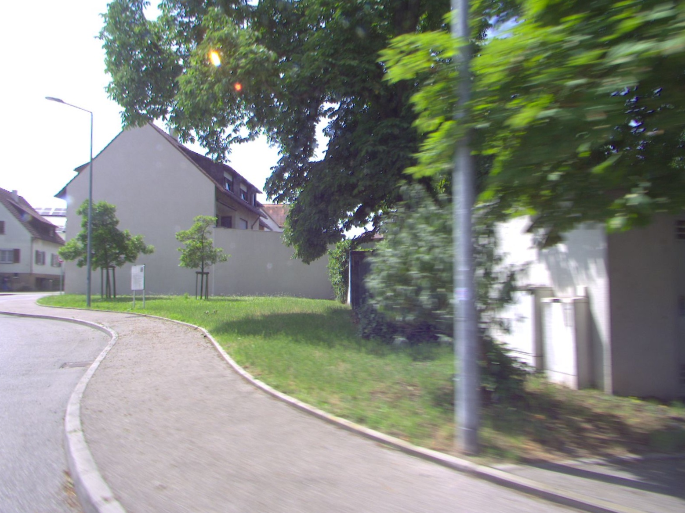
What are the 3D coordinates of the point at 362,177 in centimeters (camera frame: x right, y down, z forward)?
(46, -176, 1007)

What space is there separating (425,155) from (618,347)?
127 inches

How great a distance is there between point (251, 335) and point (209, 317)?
332cm

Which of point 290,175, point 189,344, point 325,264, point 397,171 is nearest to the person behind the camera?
point 189,344

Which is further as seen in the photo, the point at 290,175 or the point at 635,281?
the point at 290,175

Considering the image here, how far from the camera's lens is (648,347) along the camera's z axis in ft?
16.3

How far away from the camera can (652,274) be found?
506cm

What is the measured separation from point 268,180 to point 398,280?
423 inches

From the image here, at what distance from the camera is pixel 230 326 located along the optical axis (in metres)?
10.3

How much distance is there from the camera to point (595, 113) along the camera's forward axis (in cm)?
248

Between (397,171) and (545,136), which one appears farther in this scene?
(397,171)

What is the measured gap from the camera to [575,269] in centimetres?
541

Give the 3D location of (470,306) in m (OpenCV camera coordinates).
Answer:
(0.95, 0.36, 3.24)

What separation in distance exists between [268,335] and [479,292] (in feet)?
20.2

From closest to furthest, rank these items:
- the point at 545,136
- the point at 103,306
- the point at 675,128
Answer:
1. the point at 675,128
2. the point at 545,136
3. the point at 103,306

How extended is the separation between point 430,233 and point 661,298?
310 cm

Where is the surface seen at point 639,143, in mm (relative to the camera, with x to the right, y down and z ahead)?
(2672, -979, 3959)

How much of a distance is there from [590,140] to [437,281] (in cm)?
182

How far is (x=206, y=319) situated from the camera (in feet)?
37.8

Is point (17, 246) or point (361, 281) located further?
point (17, 246)

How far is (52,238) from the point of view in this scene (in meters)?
46.3

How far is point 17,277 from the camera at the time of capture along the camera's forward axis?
41581 millimetres

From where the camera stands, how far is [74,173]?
91.3 ft
